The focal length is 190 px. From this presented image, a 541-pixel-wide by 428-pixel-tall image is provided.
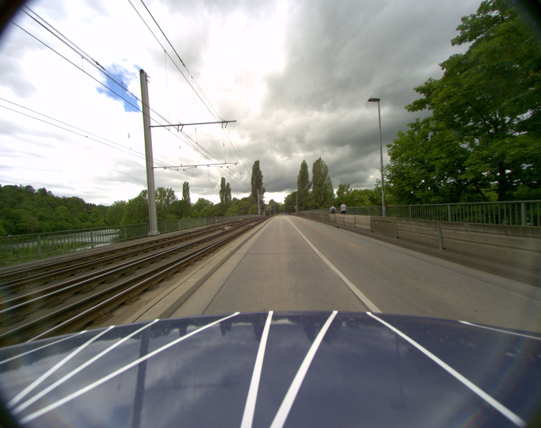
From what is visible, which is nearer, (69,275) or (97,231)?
(69,275)

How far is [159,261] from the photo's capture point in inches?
270

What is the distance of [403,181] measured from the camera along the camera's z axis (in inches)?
445

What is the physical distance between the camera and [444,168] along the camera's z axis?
8.64 m

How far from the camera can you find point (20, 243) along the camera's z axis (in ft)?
22.9

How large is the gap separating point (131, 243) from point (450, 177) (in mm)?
17651

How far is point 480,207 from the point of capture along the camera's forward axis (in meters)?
8.05

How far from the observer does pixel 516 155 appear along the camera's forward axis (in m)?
5.60

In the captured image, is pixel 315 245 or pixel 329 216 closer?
pixel 315 245

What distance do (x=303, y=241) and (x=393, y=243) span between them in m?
3.79

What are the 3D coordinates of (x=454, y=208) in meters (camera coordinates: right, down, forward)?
(8.33, -0.35, 8.63)

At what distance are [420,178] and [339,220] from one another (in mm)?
6286

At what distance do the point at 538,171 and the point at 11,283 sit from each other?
54.2 feet

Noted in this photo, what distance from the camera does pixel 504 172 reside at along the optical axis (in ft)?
31.3

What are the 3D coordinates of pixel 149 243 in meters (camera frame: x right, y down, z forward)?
(-7.05, 1.57, 10.97)

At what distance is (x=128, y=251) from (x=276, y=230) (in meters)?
9.56

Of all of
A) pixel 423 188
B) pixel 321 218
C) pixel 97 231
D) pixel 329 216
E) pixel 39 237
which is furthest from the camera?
pixel 321 218

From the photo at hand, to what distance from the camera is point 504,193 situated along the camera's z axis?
9.62 metres

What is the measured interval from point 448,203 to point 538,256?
7100 millimetres

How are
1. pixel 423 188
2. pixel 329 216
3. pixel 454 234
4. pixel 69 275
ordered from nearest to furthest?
pixel 454 234, pixel 69 275, pixel 423 188, pixel 329 216

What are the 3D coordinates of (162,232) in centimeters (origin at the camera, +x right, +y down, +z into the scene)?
(-881, 132, 1540)

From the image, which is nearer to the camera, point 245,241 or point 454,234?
point 454,234

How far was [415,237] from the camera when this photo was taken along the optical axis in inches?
255
